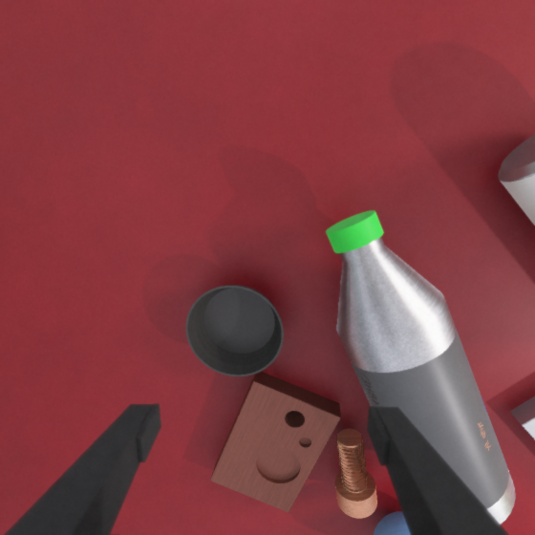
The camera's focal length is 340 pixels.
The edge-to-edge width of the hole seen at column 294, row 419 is 15 millimetres.
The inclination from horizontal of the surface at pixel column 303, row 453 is 1°.
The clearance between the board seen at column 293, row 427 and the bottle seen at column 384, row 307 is 28 millimetres.
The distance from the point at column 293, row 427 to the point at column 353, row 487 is 64 millimetres.
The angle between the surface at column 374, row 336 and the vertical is 55°.
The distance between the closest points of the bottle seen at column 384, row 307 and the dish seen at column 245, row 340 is 36 millimetres.
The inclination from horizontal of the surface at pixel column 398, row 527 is 87°.
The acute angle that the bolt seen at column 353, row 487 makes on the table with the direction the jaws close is 81°.
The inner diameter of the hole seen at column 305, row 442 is 9 millimetres.
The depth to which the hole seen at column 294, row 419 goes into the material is 14 millimetres.
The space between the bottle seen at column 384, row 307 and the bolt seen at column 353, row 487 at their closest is 20 millimetres.
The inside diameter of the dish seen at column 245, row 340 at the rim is 66 millimetres.
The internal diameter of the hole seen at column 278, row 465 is 35 millimetres.
